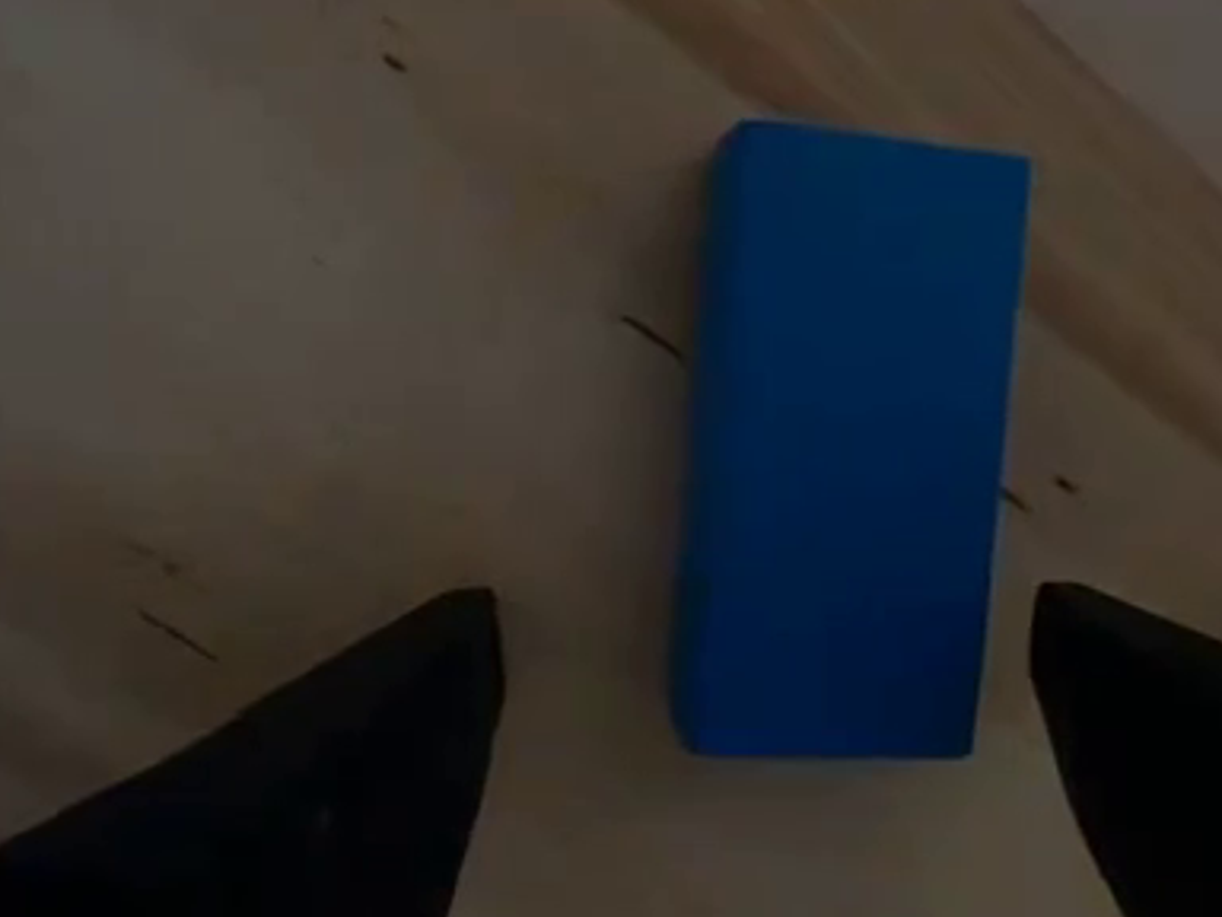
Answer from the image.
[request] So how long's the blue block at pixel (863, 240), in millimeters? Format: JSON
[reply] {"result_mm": 56}
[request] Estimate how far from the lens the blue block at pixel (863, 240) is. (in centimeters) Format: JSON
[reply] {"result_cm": 9.0}
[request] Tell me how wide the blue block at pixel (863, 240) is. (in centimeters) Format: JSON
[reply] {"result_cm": 2.9}
